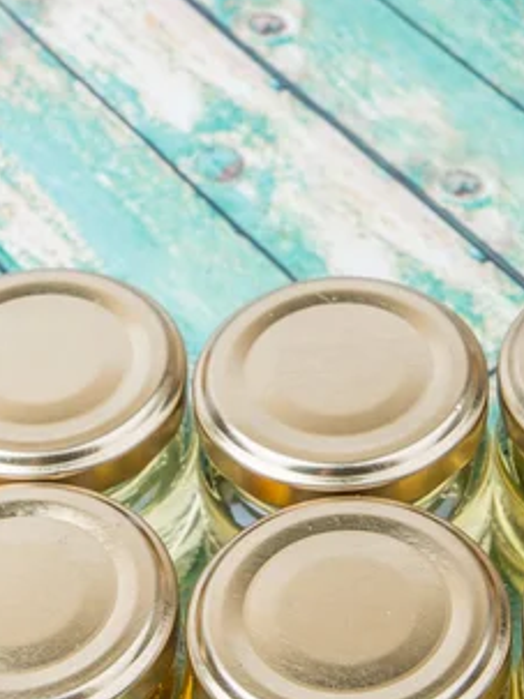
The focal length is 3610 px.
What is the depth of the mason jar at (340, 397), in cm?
53.6
